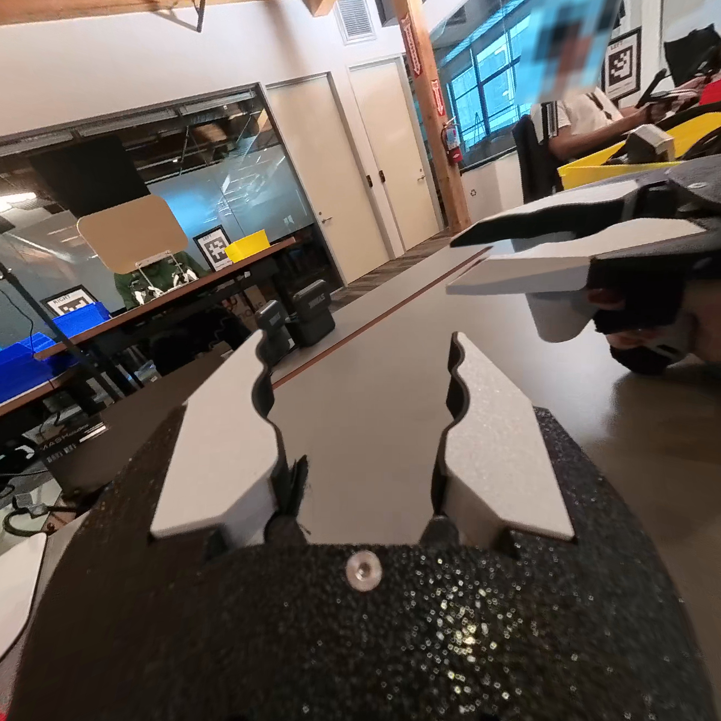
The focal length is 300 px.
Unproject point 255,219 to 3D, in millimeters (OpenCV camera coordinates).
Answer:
(-1260, -1691, 3618)

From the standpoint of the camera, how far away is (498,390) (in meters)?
0.095

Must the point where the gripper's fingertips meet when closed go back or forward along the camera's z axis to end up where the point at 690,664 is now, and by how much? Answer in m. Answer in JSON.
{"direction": "back", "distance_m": 0.109}

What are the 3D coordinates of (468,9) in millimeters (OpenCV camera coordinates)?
(1410, -4573, 3938)

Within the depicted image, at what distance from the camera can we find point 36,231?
272.0cm

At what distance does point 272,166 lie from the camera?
3.631 meters

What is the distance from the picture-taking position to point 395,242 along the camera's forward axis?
464.6 cm

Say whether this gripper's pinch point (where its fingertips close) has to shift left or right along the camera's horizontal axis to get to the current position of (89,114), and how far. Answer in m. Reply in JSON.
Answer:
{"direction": "left", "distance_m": 2.403}

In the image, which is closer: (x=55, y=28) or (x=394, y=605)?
(x=394, y=605)

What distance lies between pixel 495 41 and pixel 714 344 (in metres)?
6.211

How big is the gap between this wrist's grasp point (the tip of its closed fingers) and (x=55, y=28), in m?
4.368

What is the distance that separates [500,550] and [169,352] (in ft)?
6.366

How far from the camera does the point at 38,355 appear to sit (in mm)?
1180

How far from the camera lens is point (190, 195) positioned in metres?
3.240

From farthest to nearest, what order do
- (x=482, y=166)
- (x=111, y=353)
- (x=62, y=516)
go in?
(x=482, y=166)
(x=111, y=353)
(x=62, y=516)

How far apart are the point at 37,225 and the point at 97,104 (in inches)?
47.48

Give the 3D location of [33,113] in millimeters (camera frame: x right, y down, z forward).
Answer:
(-2712, -2046, 2507)

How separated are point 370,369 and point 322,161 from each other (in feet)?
14.467

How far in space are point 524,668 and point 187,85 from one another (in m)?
4.426

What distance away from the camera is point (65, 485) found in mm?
398

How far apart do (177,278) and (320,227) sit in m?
2.545

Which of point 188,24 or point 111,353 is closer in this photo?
point 111,353

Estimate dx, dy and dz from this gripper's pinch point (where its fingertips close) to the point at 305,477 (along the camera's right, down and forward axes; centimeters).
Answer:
(-4.4, 10.9, 9.1)

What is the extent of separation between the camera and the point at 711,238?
117 millimetres

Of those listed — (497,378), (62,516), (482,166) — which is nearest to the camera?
(497,378)

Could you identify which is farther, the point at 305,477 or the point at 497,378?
the point at 305,477

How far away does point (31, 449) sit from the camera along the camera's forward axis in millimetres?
1858
